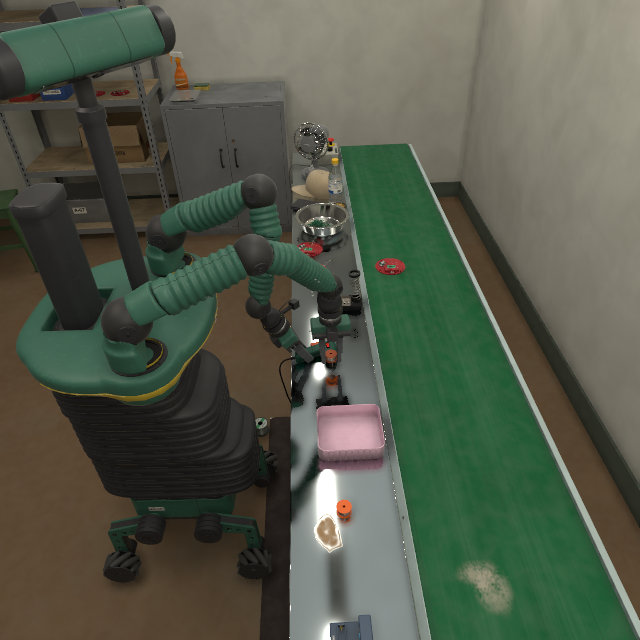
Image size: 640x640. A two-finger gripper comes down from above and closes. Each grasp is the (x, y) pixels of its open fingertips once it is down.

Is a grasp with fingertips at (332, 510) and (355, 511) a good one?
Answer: Yes

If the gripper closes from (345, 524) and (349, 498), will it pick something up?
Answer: Yes

